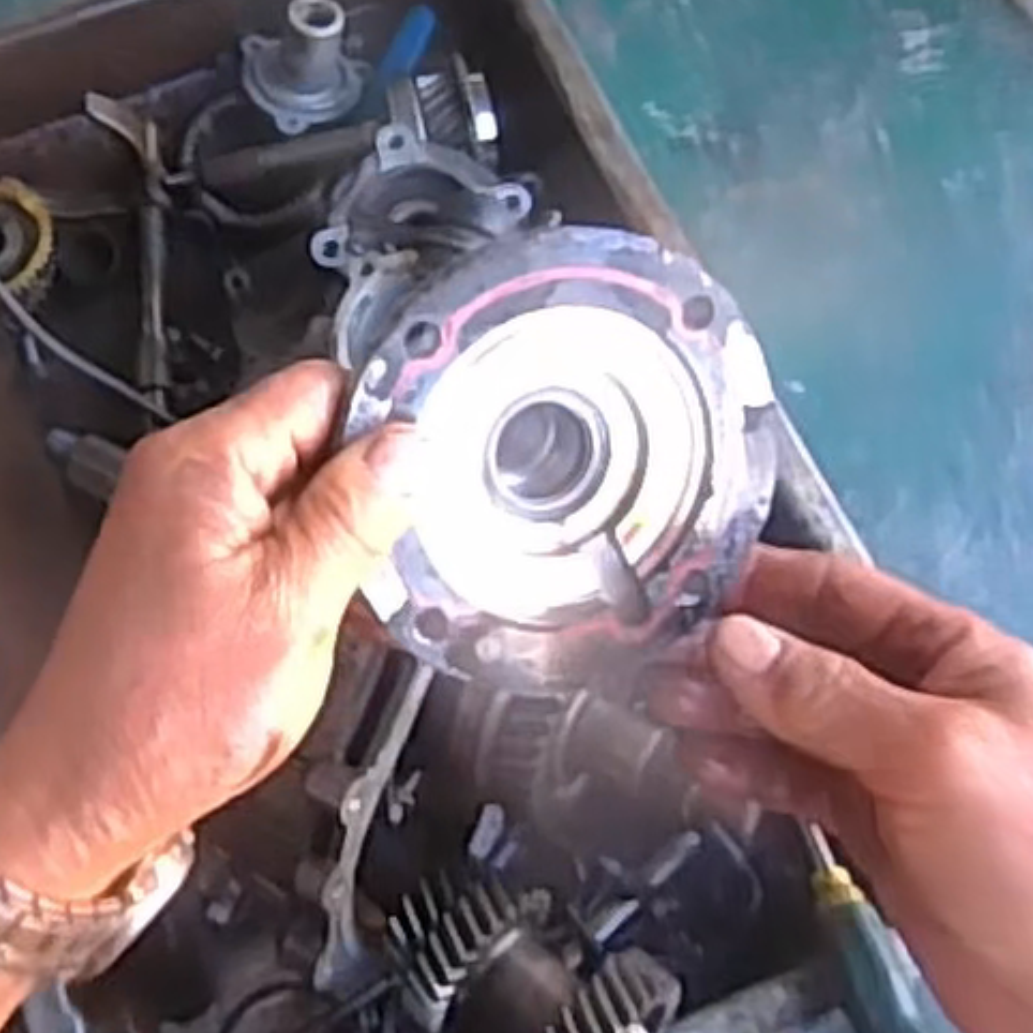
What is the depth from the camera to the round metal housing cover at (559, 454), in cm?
37.0
